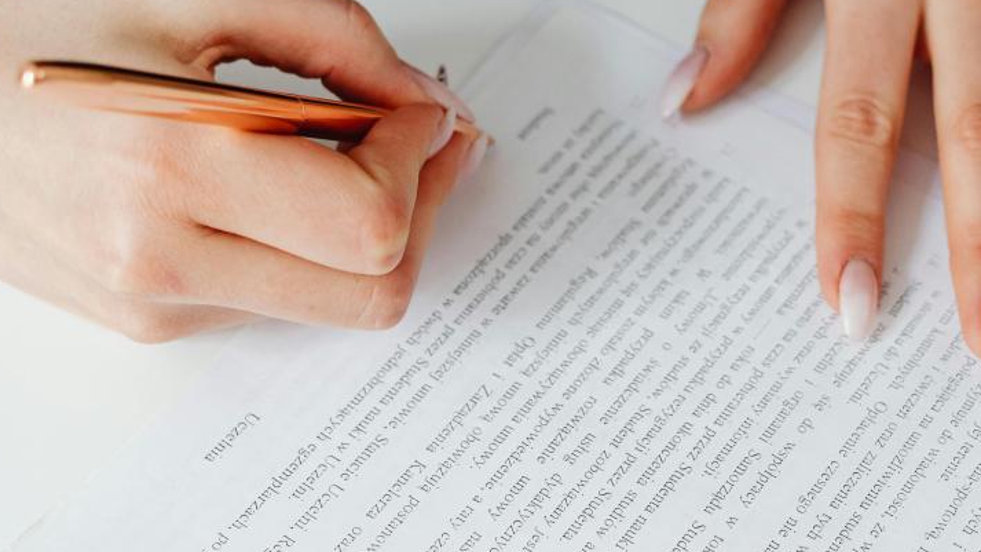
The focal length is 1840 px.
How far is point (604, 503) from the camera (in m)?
0.544
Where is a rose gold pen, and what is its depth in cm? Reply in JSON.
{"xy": [205, 101], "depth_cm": 51.8}
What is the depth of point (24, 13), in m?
0.572
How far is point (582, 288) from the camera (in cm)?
60.0
